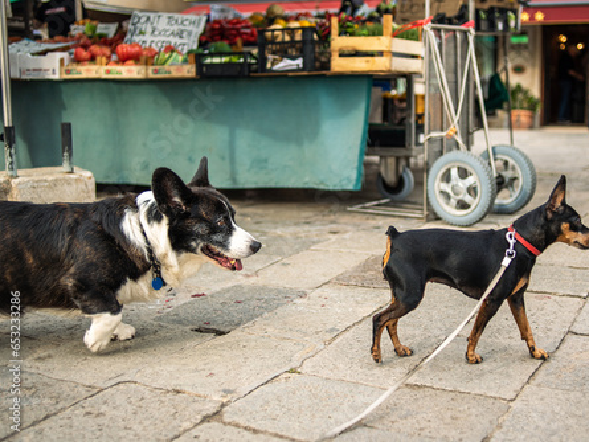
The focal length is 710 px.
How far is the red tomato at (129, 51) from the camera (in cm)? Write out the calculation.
Opposite edges: (115, 52), (143, 52)
Actual size ≈ 30.2 cm
Size in the image = 143 - 115 = 28 px
Distance = focal length * actual size / size in the image = 710 * 30.2 / 28 = 765.8 cm
